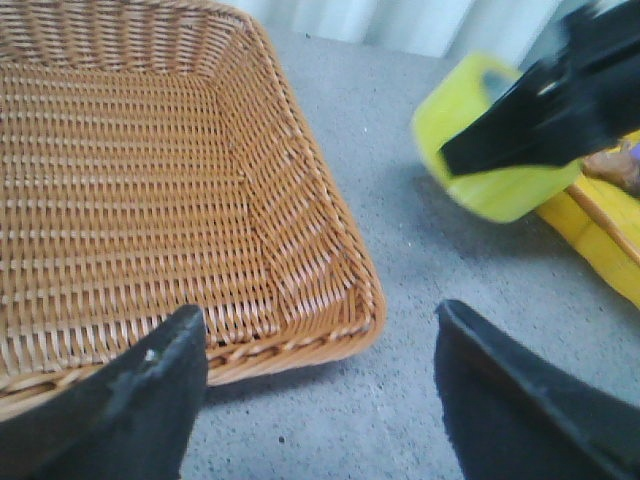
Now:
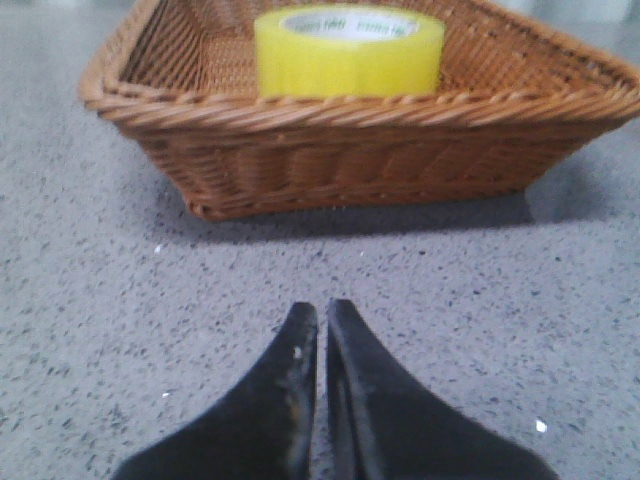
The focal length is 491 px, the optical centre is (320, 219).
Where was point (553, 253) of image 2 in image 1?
[281, 431]
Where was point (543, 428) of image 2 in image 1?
out of view
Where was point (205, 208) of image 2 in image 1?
out of view
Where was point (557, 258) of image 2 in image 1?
[283, 437]
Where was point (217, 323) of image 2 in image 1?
out of view
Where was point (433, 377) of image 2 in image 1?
out of view
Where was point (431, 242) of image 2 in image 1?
hidden
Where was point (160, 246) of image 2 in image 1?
out of view
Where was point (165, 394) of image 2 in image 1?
out of view
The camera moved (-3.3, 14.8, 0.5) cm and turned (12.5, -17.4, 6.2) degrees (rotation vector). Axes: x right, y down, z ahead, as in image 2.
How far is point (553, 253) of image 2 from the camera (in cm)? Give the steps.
Match in image 1: (281, 431)
Lens distortion: small
Corrected for the turn = (281, 431) rotated by (-12.5, 17.4, -6.2) degrees = (472, 579)
Parallax in y = 579 - 253 = 326 px
Pixels from centre = 579 - 219 = 360 px
Depth = (focal length * move down - pixels from centre * move ahead) / parallax = (491 * 14.8 - 360 * 0.5) / 326 = (7266.8 - 180) / 326 = 7086.8 / 326 = 21.7 cm
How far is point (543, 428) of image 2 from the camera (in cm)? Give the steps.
Match in image 1: out of view, so can't triangulate
Estimated depth ~ 14.8 cm
